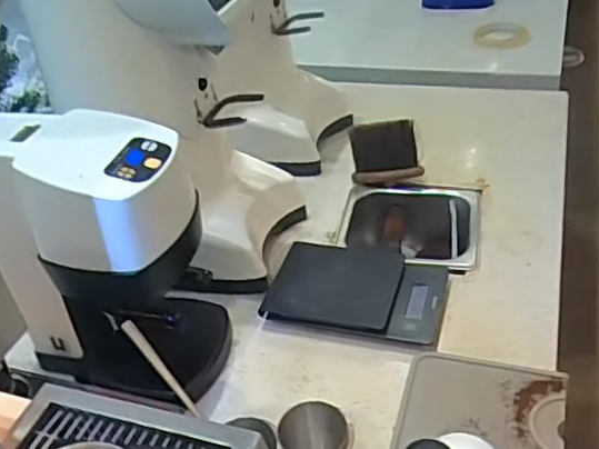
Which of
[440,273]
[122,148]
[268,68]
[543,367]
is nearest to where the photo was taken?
[122,148]

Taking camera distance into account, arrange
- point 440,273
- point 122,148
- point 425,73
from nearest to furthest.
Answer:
1. point 122,148
2. point 440,273
3. point 425,73

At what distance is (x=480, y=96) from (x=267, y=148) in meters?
0.358

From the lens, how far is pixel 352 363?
0.661 meters

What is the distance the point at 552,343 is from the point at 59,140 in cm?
49.2

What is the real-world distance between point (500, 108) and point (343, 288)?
1.657 ft

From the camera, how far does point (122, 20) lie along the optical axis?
62.8 cm

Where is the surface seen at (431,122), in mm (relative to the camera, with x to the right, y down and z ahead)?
(210, -161, 1051)

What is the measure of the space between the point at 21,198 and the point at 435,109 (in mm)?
684

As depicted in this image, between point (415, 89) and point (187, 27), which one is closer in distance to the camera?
point (187, 27)

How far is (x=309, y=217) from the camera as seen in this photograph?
83.6cm

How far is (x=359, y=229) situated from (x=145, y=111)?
32.7cm

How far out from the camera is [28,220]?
54.6 cm

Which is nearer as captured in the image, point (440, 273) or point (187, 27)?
point (187, 27)

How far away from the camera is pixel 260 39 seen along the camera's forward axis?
880 mm

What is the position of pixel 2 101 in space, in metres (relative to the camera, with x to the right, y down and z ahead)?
(-0.392, -0.162, 0.868)

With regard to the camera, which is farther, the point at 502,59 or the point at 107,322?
the point at 502,59

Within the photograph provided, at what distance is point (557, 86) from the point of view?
1060mm

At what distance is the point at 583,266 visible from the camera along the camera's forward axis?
57.71 inches

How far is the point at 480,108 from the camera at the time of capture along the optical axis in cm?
104.9

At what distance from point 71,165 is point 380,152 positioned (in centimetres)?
47.2

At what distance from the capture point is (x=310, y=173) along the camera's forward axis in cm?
92.3

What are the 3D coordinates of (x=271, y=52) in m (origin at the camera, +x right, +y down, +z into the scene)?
(-0.039, -0.238, 0.915)
